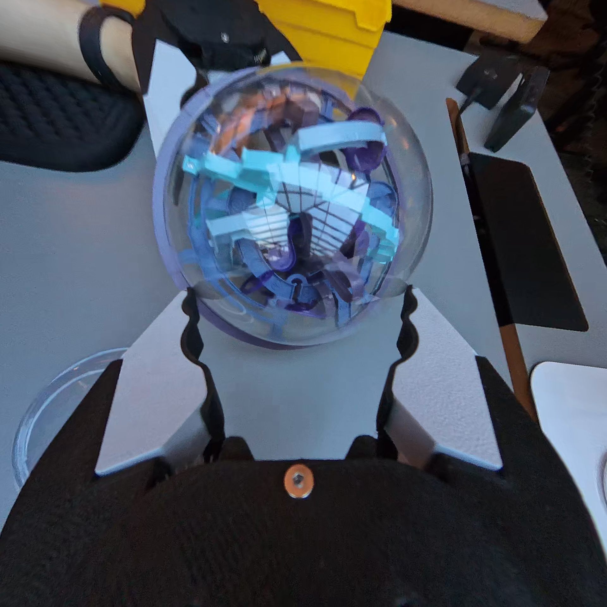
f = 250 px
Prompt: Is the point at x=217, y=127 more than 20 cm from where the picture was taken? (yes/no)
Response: no

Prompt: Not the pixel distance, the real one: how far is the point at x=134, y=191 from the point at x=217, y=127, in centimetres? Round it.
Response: 19 cm

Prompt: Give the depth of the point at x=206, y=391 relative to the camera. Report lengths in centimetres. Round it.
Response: 7 cm

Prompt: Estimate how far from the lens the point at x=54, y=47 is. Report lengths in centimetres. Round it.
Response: 24 cm

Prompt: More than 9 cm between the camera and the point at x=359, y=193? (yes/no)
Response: yes

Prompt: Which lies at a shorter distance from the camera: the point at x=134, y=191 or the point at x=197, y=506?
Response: the point at x=197, y=506

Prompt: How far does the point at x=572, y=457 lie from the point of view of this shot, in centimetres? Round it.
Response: 22 cm

